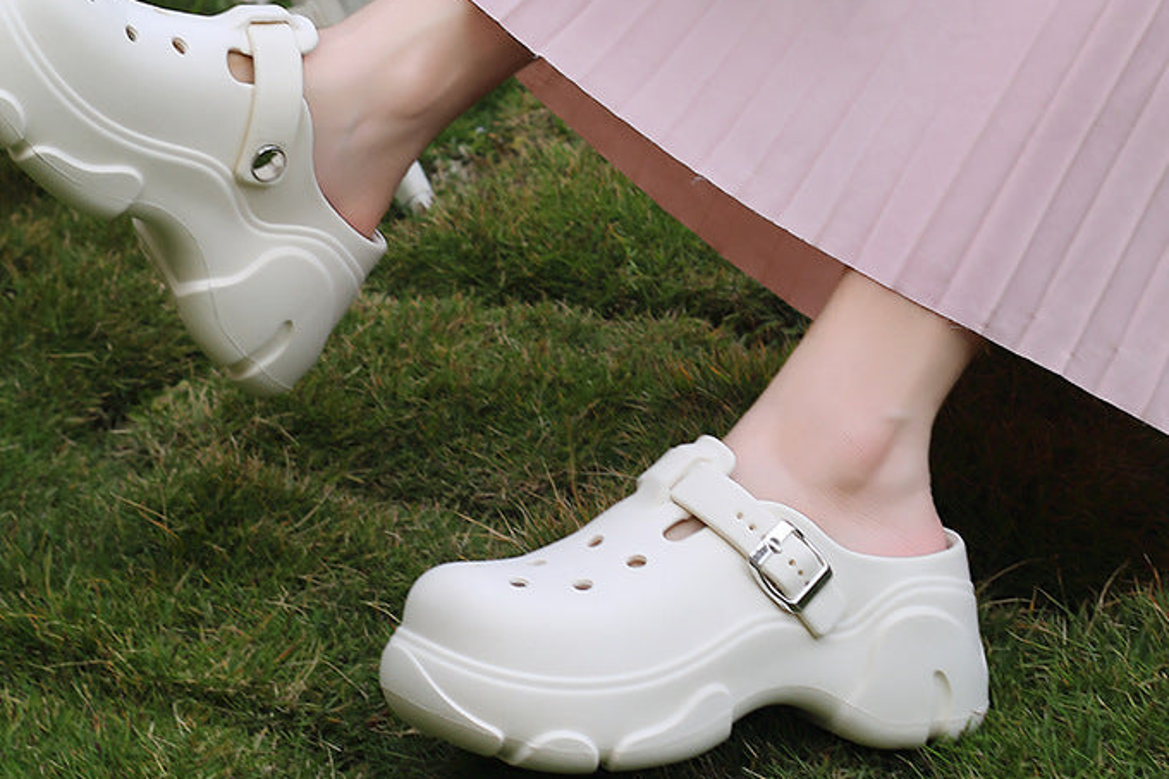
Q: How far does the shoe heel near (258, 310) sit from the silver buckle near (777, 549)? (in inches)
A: roughly 10.6 in
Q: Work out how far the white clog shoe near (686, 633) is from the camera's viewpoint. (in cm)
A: 111.7 cm or so.
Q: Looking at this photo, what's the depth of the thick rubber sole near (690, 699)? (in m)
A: Estimated at 1.118 m.
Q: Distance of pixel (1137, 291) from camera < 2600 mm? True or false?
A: True
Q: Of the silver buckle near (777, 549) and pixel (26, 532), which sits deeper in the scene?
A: Pixel (26, 532) lies farther out.
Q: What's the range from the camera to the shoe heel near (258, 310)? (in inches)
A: Around 48.5 in.
